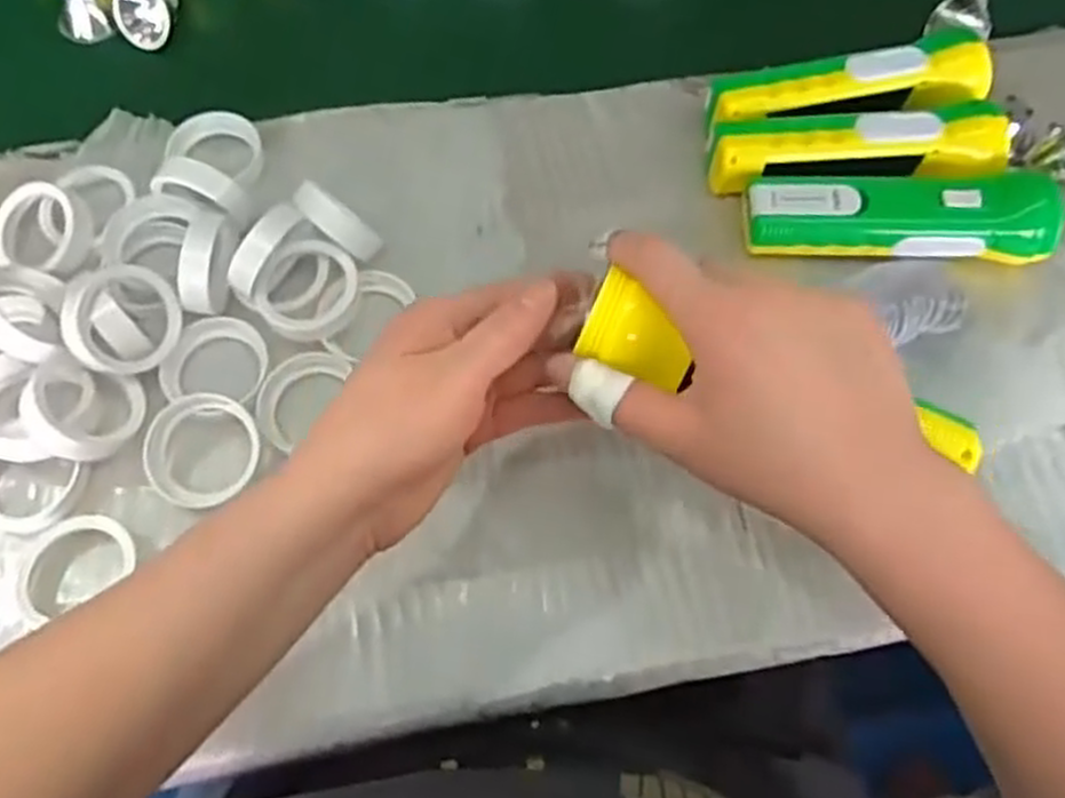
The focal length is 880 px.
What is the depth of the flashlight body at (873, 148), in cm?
51.2
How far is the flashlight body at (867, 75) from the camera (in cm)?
53.0
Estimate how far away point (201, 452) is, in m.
0.419
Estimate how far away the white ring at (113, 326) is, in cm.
43.2
